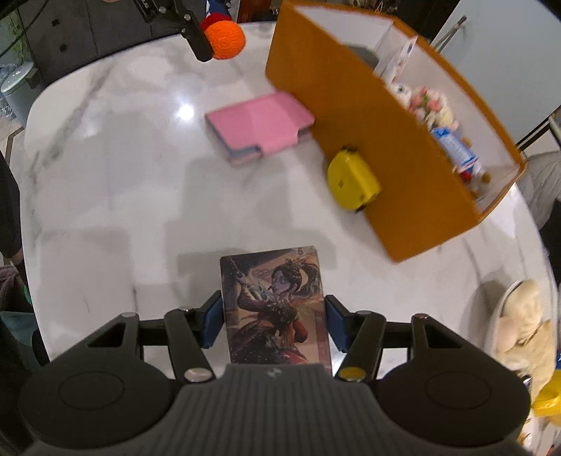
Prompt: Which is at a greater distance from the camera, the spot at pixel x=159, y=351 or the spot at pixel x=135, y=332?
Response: spot at pixel x=159, y=351

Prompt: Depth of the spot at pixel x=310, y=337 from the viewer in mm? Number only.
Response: 122

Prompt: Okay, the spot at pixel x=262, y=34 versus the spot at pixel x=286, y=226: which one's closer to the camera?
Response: spot at pixel x=286, y=226

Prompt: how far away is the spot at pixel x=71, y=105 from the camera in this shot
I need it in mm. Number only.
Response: 243

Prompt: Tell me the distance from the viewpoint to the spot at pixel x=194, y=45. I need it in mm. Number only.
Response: 171

